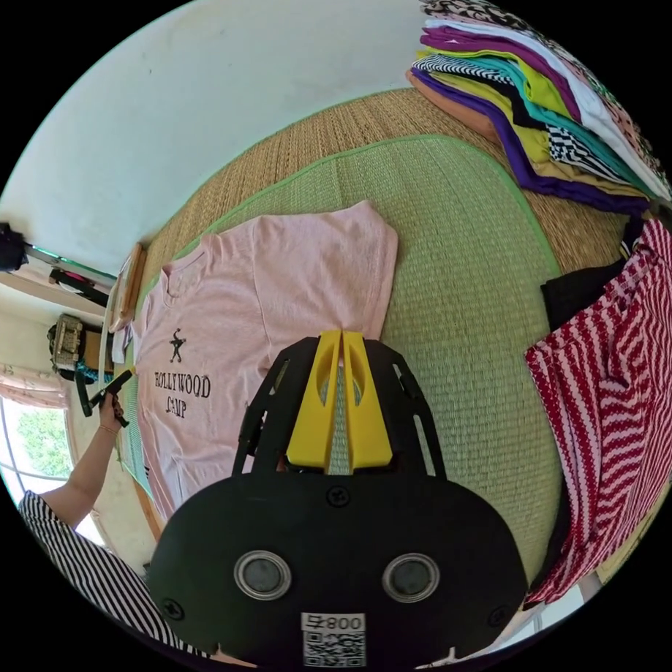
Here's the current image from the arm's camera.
depth to the spot at [205, 302]: 0.290 metres
line length the spot at [300, 431] to the spot at [205, 302]: 0.313 metres
closest between the spot at [284, 172] and the spot at [517, 292]: The spot at [517, 292]
the spot at [314, 319] camera distance: 0.199 metres
